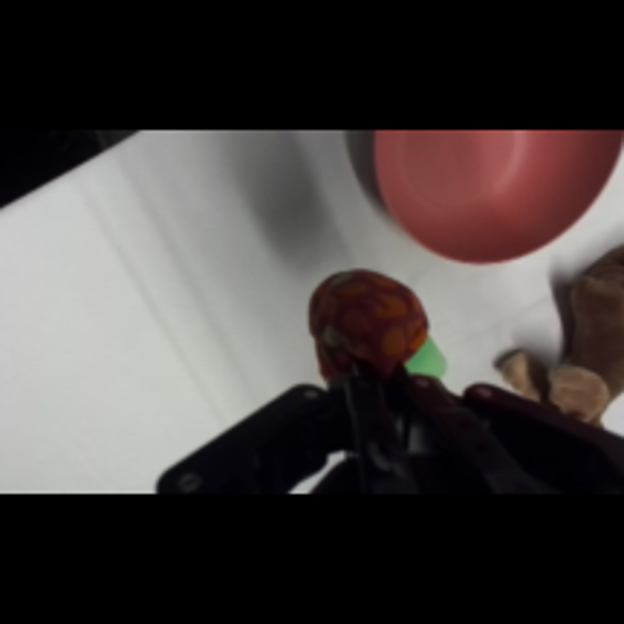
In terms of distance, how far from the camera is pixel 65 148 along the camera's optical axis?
3.504 ft

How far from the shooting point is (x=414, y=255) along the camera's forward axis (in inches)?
12.56

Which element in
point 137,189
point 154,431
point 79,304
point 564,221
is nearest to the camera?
point 564,221

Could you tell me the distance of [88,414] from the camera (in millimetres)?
353

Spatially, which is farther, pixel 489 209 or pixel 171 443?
pixel 171 443

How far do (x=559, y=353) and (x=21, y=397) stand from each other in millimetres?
538

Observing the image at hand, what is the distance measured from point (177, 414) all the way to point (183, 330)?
0.09m

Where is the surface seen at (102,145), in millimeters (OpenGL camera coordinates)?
(-643, 511, -1081)

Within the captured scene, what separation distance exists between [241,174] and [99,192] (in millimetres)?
118

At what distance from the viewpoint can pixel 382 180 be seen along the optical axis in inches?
9.81

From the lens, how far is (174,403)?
0.35m

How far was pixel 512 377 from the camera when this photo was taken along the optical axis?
34.0cm

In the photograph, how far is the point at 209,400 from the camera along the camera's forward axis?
35.4 cm

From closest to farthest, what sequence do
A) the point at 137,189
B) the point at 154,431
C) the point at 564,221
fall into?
1. the point at 564,221
2. the point at 137,189
3. the point at 154,431

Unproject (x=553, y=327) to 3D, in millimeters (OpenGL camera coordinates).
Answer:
(239, -16, -346)

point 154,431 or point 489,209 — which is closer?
point 489,209

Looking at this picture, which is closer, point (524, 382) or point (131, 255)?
point (131, 255)

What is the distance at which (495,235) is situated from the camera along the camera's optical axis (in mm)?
283

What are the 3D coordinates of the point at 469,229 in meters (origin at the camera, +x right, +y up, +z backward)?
(0.131, 0.069, -0.292)

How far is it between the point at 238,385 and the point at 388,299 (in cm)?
24.2

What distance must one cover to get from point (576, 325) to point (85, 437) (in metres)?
0.49

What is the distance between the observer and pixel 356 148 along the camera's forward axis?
0.952 ft

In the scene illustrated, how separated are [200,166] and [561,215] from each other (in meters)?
0.28
